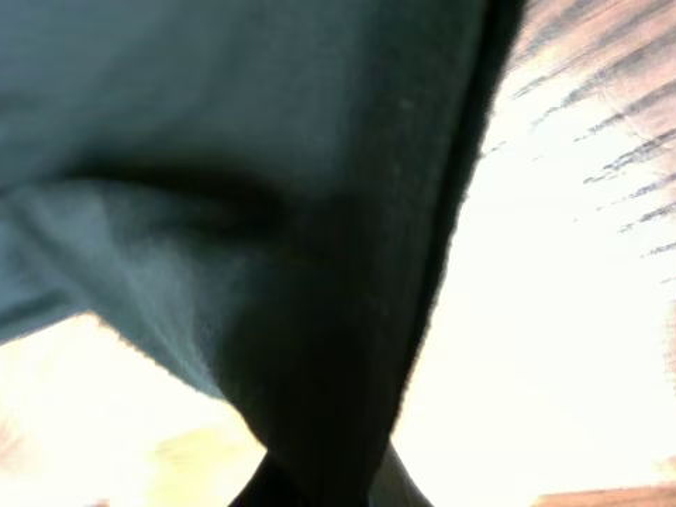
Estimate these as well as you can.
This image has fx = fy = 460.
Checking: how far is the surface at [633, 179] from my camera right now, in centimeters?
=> 11.6
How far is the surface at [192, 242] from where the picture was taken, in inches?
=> 6.3
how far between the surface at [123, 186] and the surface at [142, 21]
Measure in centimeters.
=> 6.1
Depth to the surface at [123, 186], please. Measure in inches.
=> 6.5
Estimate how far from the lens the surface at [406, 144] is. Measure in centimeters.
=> 12.5
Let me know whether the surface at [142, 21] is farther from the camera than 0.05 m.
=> yep
